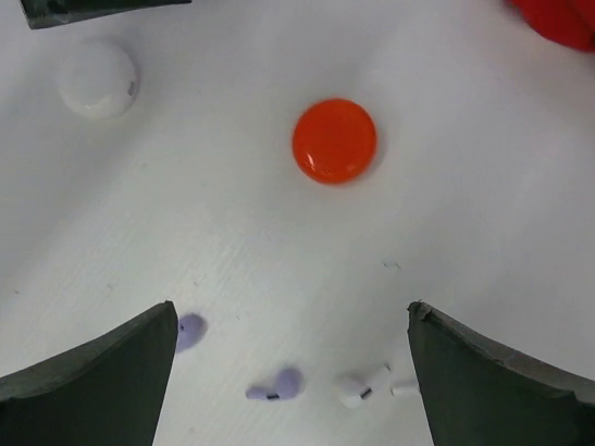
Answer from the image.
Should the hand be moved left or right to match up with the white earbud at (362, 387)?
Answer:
Right
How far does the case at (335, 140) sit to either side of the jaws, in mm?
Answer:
Right by 24 millimeters
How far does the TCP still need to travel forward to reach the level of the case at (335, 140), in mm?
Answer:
121 millimeters
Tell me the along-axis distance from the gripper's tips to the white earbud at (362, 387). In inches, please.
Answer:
0.6 inches
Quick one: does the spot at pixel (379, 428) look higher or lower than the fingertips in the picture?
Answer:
Lower
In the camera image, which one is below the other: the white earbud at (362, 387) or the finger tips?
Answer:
The white earbud at (362, 387)
